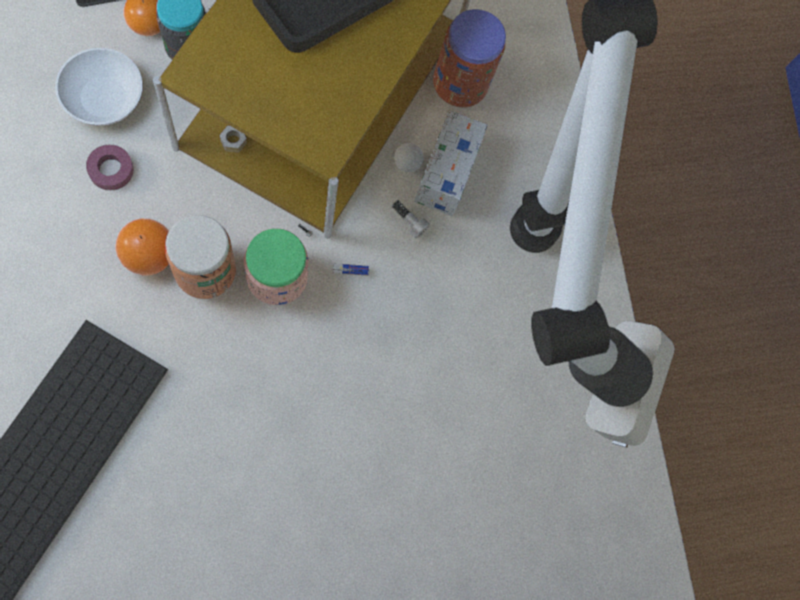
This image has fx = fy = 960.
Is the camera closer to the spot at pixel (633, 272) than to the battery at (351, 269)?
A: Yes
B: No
B
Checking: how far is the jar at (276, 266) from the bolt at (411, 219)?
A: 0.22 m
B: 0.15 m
A
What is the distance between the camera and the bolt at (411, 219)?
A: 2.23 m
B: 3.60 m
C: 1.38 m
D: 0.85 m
C
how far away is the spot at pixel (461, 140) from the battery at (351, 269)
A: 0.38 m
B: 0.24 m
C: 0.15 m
B
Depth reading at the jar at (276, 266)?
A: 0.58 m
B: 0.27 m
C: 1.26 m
C
